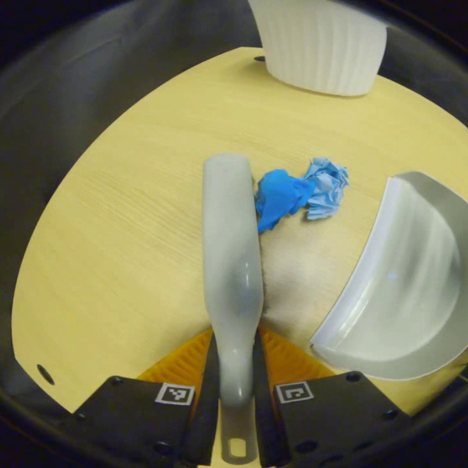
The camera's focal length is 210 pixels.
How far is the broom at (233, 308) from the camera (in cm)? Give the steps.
Physical size ≈ 3.2 cm
Opposite edges: (206, 310), (262, 307)
Apparent size = √((262 − 206)² + (310 − 307)²) = 56 px
Depth = focal length × physical size / apparent size = 210 × 3.2 / 56 = 12.0 cm
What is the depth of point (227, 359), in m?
0.10
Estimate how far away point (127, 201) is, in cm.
18.8
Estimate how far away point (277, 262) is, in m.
0.17
